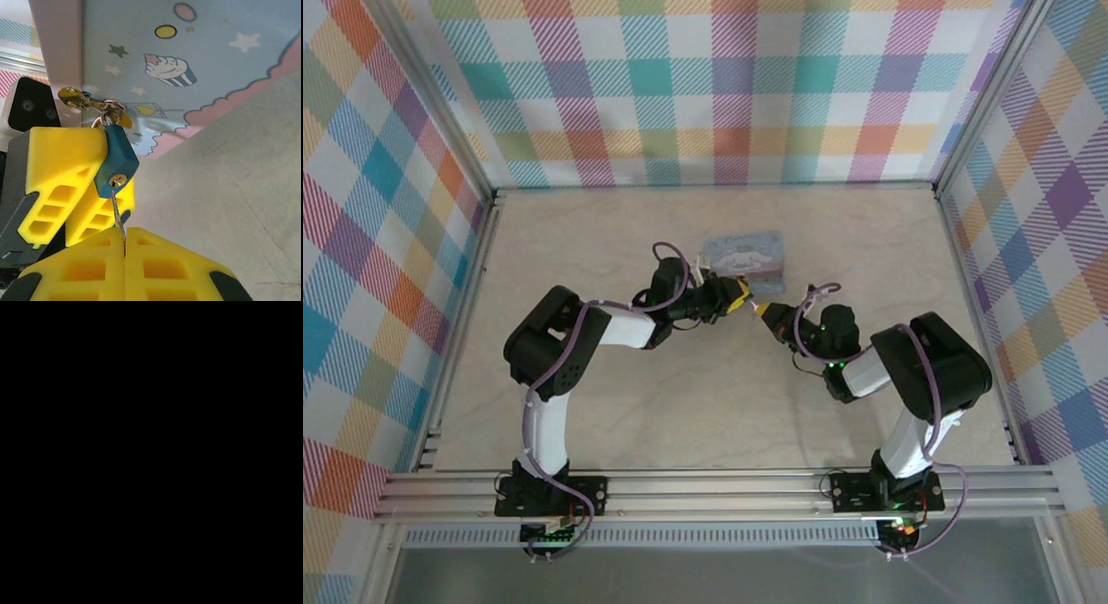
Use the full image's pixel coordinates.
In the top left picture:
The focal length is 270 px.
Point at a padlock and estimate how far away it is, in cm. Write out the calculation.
Position in the image: (119, 155)
Edge pixels: (111, 196), (124, 132)
Span in pixels = √((124 − 111)² + (196 − 132)²) = 65 px
Actual span ≈ 2.9 cm
Depth = focal length × actual span / span in pixels = 270 × 2.9 / 65 = 12.0 cm
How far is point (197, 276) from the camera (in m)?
0.062
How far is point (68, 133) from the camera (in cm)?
12.3
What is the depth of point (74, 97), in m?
0.126
